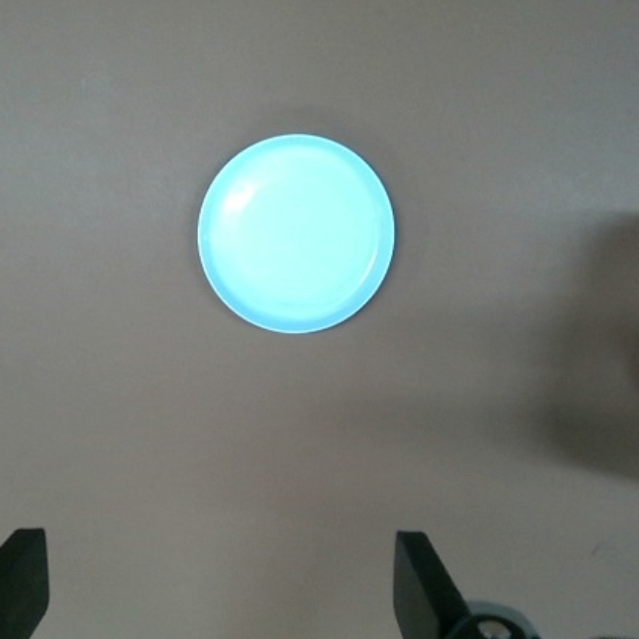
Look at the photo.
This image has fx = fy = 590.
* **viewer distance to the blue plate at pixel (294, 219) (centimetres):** 56.6
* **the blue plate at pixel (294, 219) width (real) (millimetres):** 184
